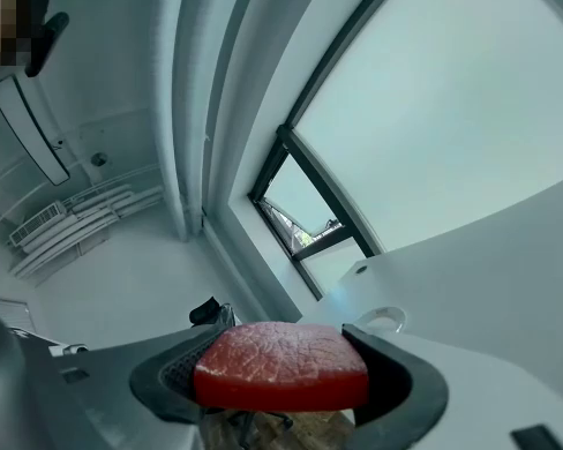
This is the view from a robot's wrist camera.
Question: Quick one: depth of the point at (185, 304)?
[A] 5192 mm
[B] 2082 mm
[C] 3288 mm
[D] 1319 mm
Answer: B

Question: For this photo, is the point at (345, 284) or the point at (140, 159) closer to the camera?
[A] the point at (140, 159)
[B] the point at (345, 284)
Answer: B

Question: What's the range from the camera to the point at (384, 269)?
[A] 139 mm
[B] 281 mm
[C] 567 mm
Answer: C

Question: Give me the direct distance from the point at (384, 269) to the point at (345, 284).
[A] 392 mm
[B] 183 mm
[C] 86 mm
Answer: B

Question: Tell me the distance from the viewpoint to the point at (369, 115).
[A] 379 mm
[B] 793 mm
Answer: B

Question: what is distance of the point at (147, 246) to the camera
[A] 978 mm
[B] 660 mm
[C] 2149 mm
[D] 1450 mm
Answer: C

